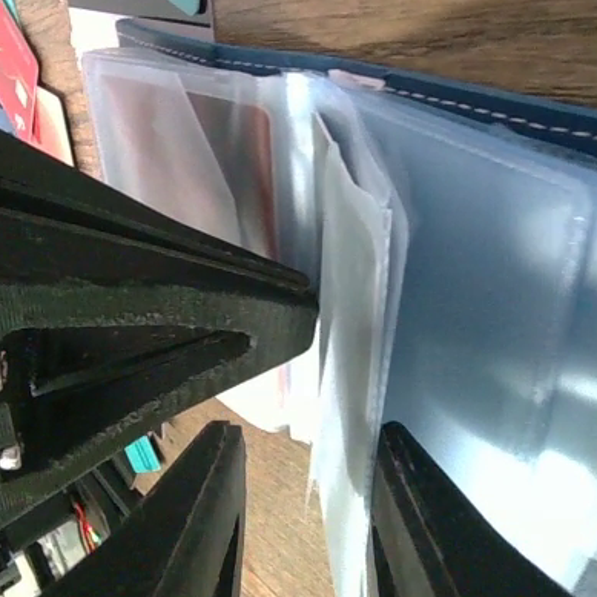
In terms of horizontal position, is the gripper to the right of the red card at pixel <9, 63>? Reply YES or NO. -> YES.
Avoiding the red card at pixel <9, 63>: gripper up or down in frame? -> down
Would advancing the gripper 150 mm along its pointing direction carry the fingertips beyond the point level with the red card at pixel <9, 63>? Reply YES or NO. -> NO.
